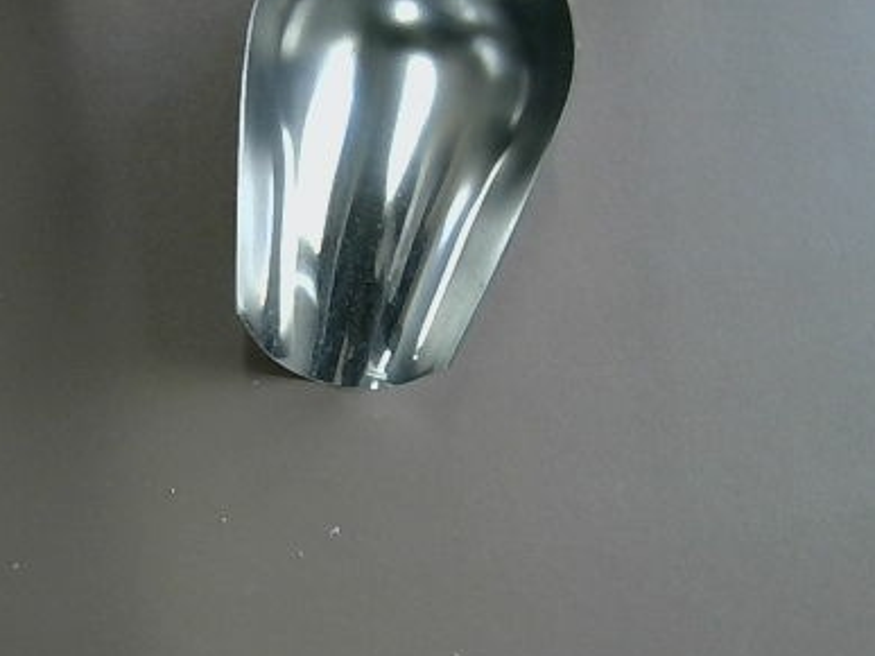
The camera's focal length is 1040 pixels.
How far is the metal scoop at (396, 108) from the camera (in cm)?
30.9
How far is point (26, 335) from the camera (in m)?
0.336
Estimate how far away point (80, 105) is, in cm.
34.3
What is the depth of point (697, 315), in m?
0.345
